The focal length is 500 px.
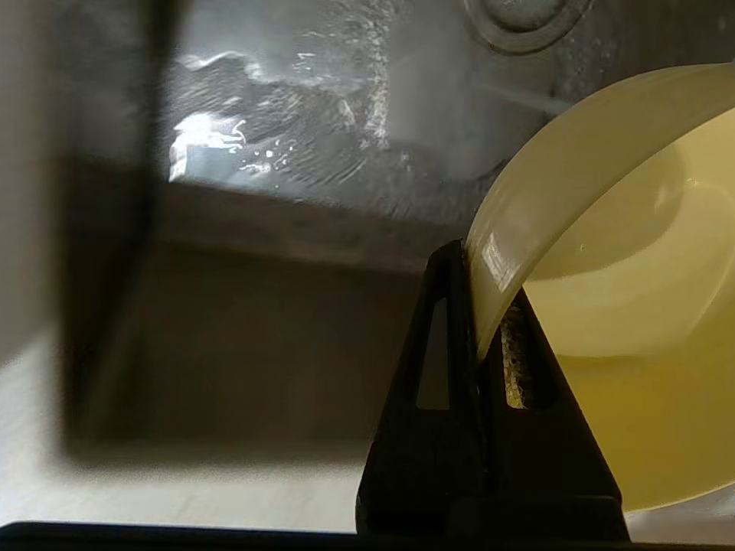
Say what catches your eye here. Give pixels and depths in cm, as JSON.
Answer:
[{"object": "yellow bowl", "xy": [690, 268], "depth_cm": 15.1}]

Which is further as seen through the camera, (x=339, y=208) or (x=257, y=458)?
(x=339, y=208)

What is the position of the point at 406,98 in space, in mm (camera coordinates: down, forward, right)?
(-143, 404, 33)

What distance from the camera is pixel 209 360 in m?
0.328

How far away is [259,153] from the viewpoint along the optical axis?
39.6 centimetres

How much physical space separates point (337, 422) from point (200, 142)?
22.7cm

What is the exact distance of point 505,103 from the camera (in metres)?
0.424

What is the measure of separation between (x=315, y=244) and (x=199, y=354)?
0.147 metres

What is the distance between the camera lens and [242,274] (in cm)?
40.3

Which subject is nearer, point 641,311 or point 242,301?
point 641,311

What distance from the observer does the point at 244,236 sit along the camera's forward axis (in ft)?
1.380

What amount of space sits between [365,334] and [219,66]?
0.217 metres

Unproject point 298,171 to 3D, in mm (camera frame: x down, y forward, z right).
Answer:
(-83, 410, -54)

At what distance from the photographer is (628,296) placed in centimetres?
15.7

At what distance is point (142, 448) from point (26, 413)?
0.057m

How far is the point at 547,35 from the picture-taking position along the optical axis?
0.408 meters

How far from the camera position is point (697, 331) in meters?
0.154
